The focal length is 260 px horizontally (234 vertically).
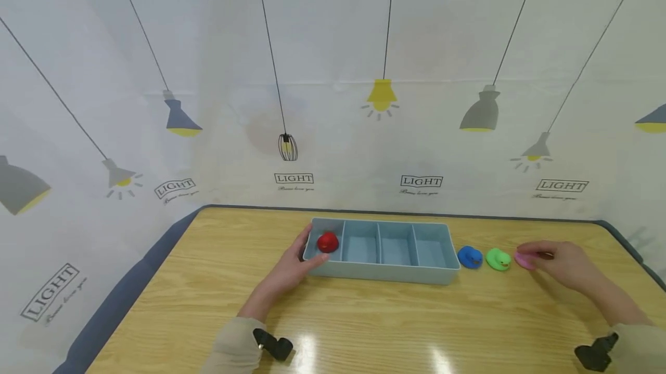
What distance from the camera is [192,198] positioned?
2.182 ft

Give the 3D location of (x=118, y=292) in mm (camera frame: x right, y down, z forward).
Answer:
(-419, 228, 512)

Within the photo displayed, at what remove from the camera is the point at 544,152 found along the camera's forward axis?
0.519 metres

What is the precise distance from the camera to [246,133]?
21.36 inches

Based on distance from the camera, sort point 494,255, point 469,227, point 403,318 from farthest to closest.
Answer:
1. point 469,227
2. point 494,255
3. point 403,318

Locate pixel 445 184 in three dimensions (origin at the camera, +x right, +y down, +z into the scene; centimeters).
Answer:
(25.5, -0.8, 58.9)

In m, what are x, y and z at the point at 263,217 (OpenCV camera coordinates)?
(-0.180, 0.089, 0.686)

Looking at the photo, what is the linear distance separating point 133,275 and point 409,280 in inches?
22.28

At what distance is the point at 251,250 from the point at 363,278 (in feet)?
0.863

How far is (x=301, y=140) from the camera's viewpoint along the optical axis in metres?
0.548

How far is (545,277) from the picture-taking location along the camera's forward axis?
0.507m

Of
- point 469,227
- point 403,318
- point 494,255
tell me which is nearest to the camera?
point 403,318

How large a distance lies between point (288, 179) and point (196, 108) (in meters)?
0.249

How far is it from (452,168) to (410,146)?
4.35 inches

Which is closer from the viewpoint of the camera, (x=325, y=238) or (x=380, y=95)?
(x=380, y=95)

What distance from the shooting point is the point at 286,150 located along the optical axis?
0.564 metres

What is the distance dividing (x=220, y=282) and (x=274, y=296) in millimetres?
164

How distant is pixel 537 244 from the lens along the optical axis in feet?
1.606

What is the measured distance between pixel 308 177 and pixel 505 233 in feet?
1.596

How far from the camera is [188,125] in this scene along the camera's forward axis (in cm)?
51.6

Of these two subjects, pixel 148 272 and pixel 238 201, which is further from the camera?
pixel 238 201

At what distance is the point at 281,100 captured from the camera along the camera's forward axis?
49.6cm

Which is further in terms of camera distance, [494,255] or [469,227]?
[469,227]
